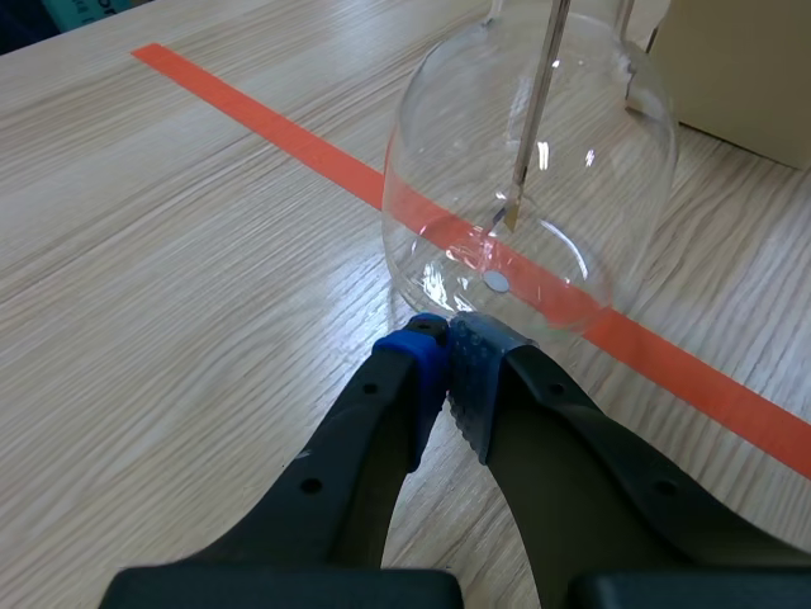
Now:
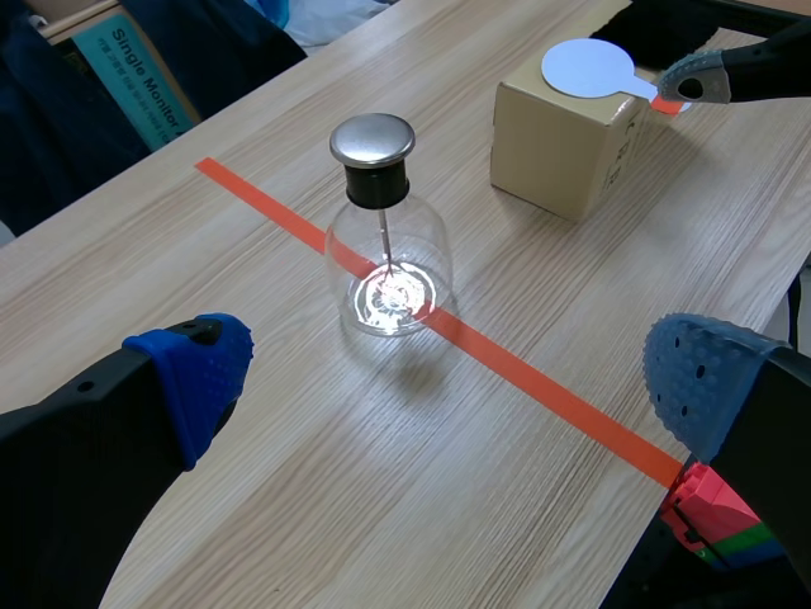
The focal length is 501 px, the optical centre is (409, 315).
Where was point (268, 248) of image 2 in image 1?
[247, 175]
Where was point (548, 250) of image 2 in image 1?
[762, 208]
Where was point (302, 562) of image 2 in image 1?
out of view
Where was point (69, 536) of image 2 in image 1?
on the gripper
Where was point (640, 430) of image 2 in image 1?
out of view
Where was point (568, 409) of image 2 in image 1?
out of view
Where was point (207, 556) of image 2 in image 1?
out of view
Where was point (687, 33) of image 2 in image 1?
out of view
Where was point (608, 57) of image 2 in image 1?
out of view
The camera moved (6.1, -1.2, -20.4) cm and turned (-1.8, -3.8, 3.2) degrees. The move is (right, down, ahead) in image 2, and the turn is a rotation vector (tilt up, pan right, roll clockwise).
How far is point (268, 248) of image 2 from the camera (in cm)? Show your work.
Same point in image 1: (247, 175)
Lens distortion: small
With the camera's turn undone = (247, 175) rotated by (1.8, 3.8, -3.2) degrees = (274, 169)
Parallax in y = 169 - 248 = -79 px
Pixels from centre = 169 - 315 = -146 px
Depth = (focal length × move down - pixels from centre × move ahead) / parallax = (501 × (-1.2) - (-146) × (-20.4)) / (-79) = (-601.2 - 2978.4) / (-79) = -3579.6 / (-79) = 45.3 cm
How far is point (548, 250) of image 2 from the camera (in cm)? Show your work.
Same point in image 1: (762, 208)
Lens distortion: small
With the camera's turn undone = (762, 208) rotated by (1.8, 3.8, -3.2) degrees = (810, 164)
Parallax in x = 810 - 548 = 262 px
Pixels from centre = 810 - 409 = 401 px
Depth = (focal length × move right - pixels from centre × move ahead) / parallax = (501 × 6.1 - 401 × (-20.4)) / 262 = (3056.1 - (-8180.4)) / 262 = 11236.5 / 262 = 42.9 cm
